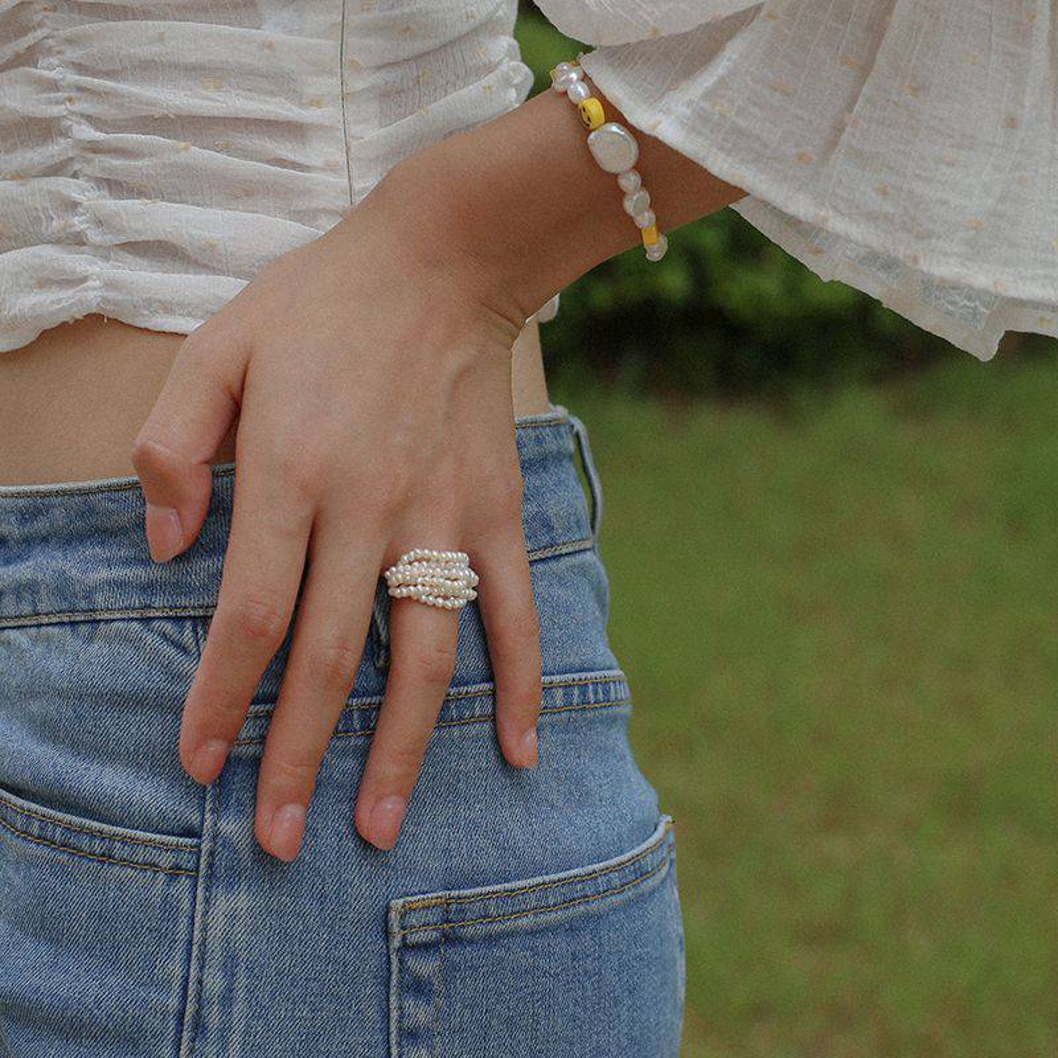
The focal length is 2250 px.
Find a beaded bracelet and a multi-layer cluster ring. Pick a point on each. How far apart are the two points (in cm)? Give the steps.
Beaded bracelet: at (612, 152), depth ≈ 56.2 cm
Multi-layer cluster ring: at (433, 578), depth ≈ 55.4 cm
Difference across the image ≈ 11.5 cm
Depth difference = 56.2 − 55.4 = 0.8 cm
Total distance = √(difference across the image² + depth difference²) = √(11.5² + 0.8²) = 11.5 cm
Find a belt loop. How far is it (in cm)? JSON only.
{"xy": [589, 475], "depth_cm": 69.2}
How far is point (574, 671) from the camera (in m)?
0.59
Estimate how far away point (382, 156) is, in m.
0.59
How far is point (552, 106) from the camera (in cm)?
56.8
